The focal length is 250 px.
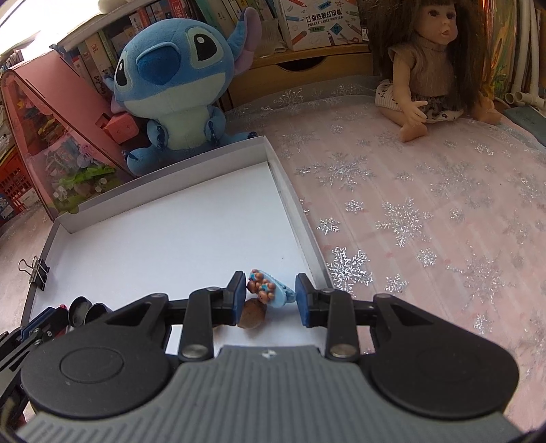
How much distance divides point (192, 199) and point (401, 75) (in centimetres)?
30.2

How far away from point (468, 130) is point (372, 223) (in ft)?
0.75

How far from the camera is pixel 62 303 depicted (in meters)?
0.20

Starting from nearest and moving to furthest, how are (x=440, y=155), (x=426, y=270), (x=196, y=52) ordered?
(x=426, y=270) < (x=196, y=52) < (x=440, y=155)

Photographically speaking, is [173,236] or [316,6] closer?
[173,236]

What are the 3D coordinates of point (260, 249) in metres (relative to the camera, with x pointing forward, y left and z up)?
(0.202, 0.007, -0.027)

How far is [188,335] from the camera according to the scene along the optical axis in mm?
63

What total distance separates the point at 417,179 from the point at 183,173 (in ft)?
0.80

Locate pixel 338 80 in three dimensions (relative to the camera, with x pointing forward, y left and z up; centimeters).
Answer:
(33.7, -10.5, 20.6)

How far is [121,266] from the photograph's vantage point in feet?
0.72

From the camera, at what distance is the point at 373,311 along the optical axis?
0.08 meters

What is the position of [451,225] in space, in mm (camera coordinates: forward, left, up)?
(178, -156, -7)

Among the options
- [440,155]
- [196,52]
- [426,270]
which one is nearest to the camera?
[426,270]

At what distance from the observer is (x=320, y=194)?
0.758 feet

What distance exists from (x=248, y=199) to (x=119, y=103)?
0.654 ft

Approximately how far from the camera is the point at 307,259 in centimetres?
18.1

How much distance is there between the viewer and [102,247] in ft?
0.79

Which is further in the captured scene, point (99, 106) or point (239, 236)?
point (99, 106)

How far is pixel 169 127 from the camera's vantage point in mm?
257

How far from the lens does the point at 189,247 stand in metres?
0.22

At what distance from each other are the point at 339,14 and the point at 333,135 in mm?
204

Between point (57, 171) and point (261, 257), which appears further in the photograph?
point (57, 171)

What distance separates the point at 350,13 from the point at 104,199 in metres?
0.43
